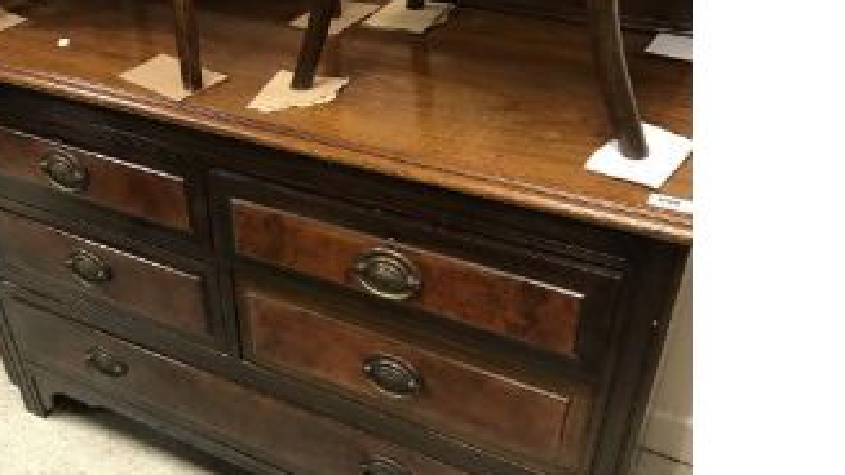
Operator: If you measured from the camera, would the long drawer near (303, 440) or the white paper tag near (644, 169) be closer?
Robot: white paper tag
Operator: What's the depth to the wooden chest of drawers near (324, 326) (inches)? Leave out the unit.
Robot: 52.2
